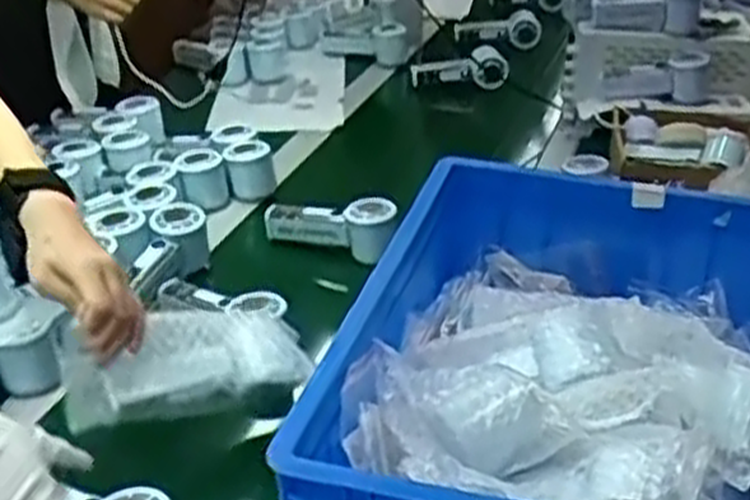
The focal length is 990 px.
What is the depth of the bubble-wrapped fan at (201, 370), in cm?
81.6
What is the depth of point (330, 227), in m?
1.121
